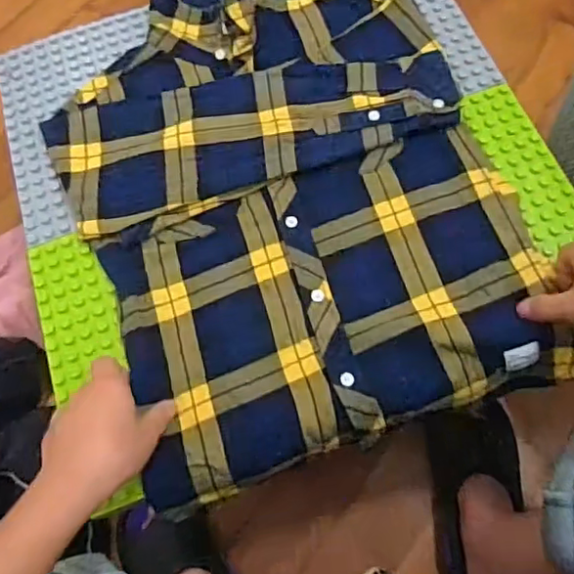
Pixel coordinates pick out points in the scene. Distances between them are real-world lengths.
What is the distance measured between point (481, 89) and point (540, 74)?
423 millimetres

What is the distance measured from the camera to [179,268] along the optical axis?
545 millimetres

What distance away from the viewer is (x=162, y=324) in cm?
52.7

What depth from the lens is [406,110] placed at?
559 millimetres

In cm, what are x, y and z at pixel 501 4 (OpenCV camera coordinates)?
(40.2, -53.0, 105.4)

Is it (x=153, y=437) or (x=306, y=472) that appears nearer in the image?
(x=153, y=437)

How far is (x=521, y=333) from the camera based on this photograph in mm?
490

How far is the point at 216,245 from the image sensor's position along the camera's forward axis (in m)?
0.549

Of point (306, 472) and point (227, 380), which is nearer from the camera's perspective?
point (227, 380)

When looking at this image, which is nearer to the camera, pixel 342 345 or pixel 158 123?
pixel 342 345

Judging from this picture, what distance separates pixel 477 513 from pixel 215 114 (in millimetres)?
519

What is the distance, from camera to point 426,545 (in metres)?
0.730

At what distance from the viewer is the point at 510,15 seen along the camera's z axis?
1036 mm

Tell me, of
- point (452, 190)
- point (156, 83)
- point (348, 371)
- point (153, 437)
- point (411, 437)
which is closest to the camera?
point (153, 437)

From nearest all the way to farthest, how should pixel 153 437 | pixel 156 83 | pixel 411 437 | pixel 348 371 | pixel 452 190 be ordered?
pixel 153 437, pixel 348 371, pixel 452 190, pixel 156 83, pixel 411 437

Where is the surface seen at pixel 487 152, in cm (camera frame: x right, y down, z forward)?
(19.7, -13.3, 56.2)

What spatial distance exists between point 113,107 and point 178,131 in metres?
0.083

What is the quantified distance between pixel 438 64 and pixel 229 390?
37.4cm

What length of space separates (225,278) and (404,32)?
0.322 meters

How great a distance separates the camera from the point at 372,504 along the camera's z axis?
0.761m

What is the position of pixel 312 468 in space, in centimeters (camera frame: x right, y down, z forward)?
(3.5, 23.4, 78.7)

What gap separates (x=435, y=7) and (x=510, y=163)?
21.0 centimetres

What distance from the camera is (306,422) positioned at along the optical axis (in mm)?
493
